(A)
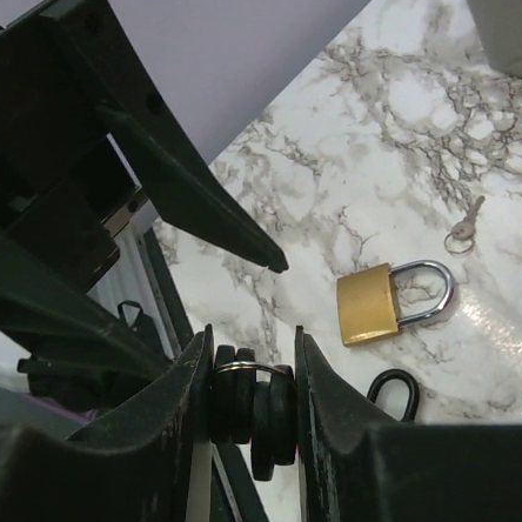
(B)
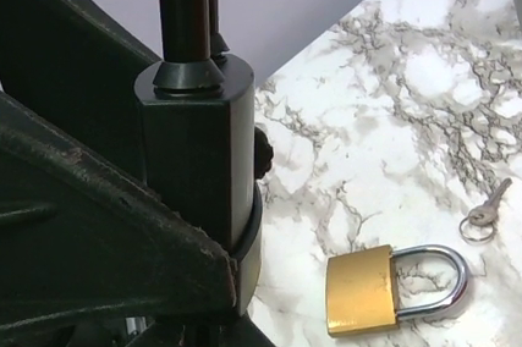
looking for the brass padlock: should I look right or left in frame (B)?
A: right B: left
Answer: A
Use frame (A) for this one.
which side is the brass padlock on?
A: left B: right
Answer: B
